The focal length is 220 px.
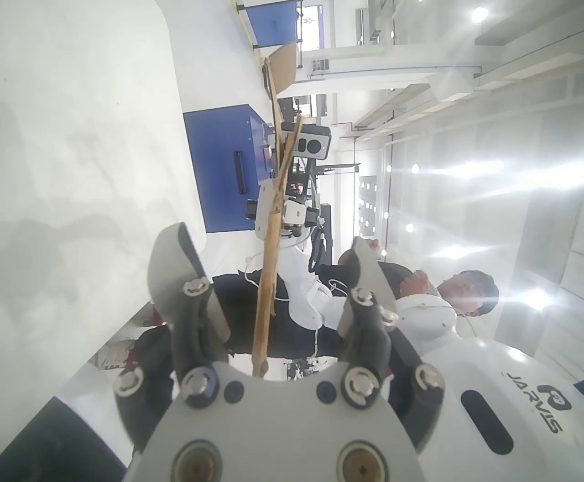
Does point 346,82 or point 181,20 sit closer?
point 181,20

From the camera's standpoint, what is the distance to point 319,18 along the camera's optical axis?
205.49 inches

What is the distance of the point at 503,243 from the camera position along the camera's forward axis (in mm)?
5124

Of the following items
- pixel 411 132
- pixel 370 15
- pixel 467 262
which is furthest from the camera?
pixel 411 132

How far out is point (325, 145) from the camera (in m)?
0.27

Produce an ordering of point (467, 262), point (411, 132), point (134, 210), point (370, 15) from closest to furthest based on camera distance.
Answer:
point (134, 210) → point (370, 15) → point (467, 262) → point (411, 132)

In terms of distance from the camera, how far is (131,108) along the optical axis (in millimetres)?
372

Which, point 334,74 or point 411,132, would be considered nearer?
point 334,74

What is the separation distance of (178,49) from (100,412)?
8.194 feet

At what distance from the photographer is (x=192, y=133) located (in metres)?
0.67

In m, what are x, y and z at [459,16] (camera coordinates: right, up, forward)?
(3.942, 5.041, 4.240)

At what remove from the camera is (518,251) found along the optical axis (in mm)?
4868

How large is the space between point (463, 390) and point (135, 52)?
2.426 feet

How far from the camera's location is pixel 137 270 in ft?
1.22

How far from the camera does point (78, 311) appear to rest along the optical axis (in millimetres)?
262

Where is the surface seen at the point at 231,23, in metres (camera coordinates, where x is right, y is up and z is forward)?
(-0.816, 3.372, 3.180)

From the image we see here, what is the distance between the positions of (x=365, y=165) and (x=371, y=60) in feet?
11.07

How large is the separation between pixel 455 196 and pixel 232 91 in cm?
630.4

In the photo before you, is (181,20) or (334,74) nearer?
(181,20)

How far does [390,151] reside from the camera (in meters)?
7.84

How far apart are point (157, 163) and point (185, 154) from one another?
12.8 centimetres

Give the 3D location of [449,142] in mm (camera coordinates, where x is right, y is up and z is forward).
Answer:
(4686, 2771, 5915)

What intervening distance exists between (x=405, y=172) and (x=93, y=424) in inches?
343.75
